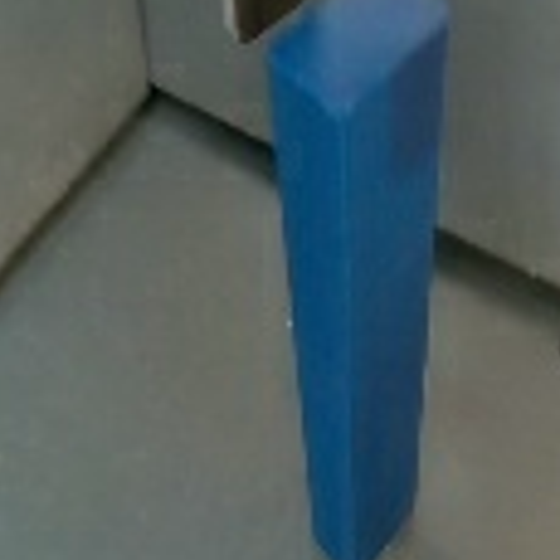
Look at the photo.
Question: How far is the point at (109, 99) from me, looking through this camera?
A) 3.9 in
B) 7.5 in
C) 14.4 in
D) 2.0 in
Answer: C) 14.4 in

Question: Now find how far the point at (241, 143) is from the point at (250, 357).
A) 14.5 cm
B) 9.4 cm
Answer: B) 9.4 cm

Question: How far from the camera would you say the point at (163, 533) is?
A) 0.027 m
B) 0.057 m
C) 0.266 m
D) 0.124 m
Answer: C) 0.266 m

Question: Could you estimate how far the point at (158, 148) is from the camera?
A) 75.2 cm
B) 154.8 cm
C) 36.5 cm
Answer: C) 36.5 cm

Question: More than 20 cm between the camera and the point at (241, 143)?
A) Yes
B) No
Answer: A) Yes

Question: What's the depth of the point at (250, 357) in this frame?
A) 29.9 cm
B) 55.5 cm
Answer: A) 29.9 cm

